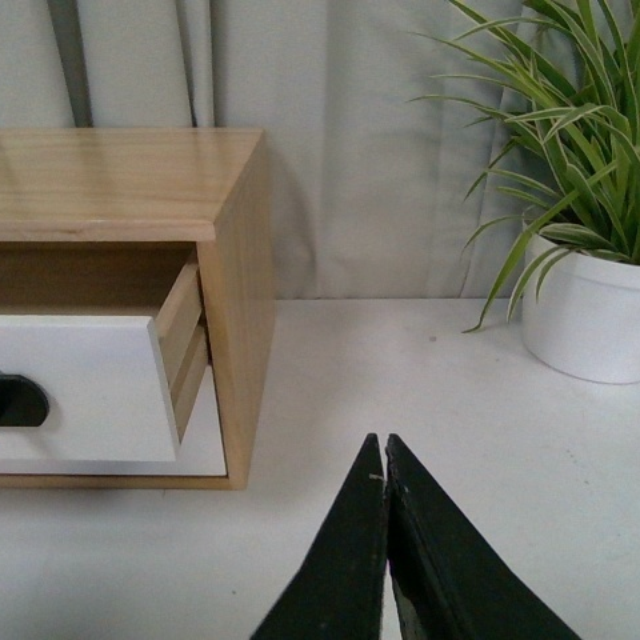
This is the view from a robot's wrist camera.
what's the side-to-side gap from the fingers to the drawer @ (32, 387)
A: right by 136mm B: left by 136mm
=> B
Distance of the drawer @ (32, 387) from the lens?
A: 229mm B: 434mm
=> A
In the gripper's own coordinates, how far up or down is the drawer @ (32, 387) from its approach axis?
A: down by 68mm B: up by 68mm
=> A
